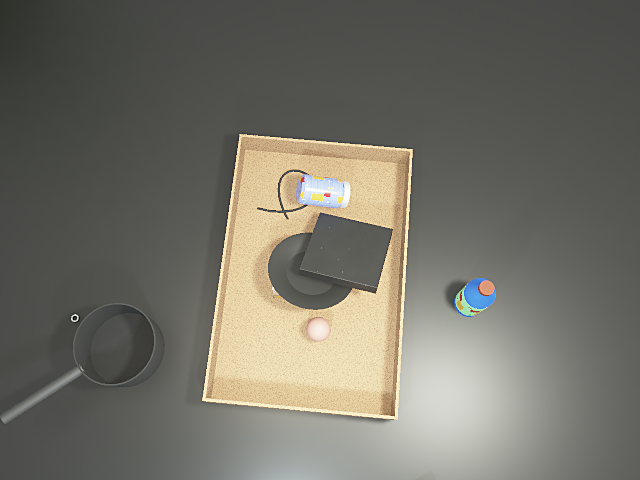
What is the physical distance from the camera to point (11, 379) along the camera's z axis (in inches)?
54.62

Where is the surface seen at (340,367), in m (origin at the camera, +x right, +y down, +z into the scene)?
(0.045, 0.279, 1.396)

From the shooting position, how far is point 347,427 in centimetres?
136.4

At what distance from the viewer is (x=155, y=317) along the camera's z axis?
142.7cm

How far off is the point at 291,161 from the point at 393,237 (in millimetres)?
305

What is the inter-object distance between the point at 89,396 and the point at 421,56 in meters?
1.13

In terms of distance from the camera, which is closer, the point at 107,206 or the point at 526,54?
the point at 107,206

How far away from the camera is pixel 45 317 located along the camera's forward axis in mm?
1426

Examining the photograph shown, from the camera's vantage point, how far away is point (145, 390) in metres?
1.38

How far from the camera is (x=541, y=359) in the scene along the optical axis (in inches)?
55.39

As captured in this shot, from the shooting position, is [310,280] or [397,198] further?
[397,198]

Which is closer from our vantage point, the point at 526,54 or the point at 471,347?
the point at 471,347

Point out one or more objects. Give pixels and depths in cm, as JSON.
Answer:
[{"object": "ball", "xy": [318, 329], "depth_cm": 136.6}, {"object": "jar", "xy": [322, 191], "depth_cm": 142.8}]

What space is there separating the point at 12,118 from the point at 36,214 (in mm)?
263

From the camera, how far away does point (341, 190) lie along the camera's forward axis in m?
1.44

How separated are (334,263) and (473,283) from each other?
29.4 cm

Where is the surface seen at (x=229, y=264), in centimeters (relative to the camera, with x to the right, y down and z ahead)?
(-20.7, 5.6, 145.9)

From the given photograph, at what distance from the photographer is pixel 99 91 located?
1.58 meters
